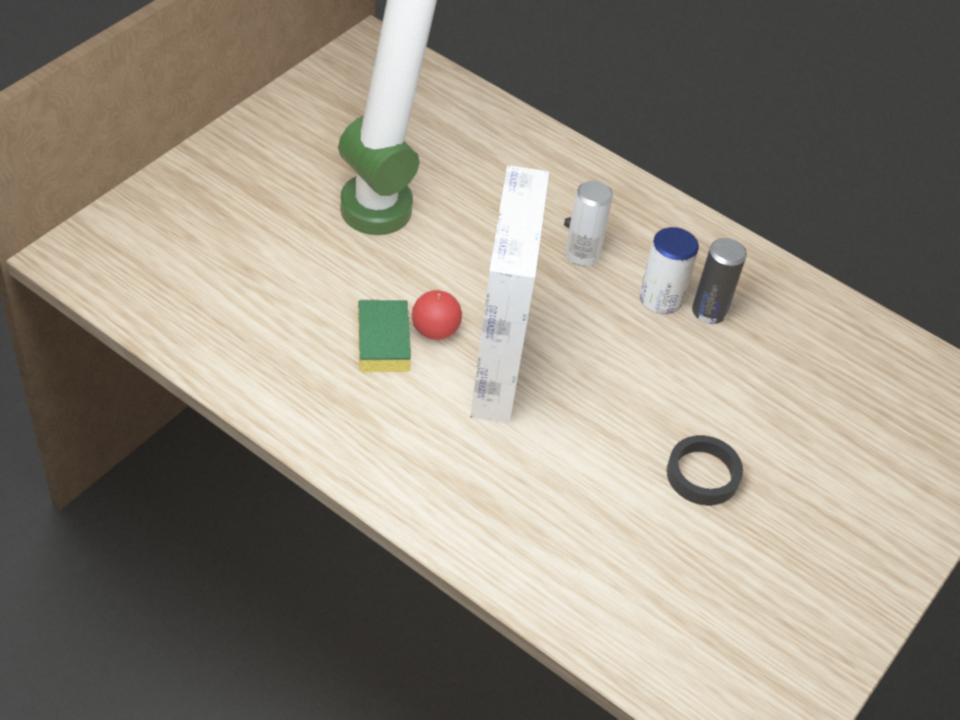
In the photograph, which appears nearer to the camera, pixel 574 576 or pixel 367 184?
pixel 574 576

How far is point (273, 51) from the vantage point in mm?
2317

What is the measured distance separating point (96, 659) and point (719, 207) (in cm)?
165.6

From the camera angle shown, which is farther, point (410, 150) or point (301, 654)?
point (301, 654)

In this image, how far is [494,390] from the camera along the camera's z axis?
1895mm

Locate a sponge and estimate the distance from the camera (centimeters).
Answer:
(384, 336), 198.3 centimeters

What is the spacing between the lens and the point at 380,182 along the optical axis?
81.39 inches

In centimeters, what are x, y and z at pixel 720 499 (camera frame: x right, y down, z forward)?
(31.7, 18.4, 188.2)

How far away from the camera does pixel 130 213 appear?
2.14m

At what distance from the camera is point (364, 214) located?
83.85 inches

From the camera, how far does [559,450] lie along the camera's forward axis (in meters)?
1.93

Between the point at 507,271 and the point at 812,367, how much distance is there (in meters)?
0.57

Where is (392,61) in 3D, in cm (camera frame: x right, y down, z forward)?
(-11.9, -40.7, 195.1)

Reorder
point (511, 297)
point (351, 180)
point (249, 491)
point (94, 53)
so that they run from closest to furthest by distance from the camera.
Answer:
point (511, 297) → point (94, 53) → point (351, 180) → point (249, 491)

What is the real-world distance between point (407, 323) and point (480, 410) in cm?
17.2

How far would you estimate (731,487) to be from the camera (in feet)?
6.17

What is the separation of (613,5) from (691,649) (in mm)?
2264

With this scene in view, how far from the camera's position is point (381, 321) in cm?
200.0
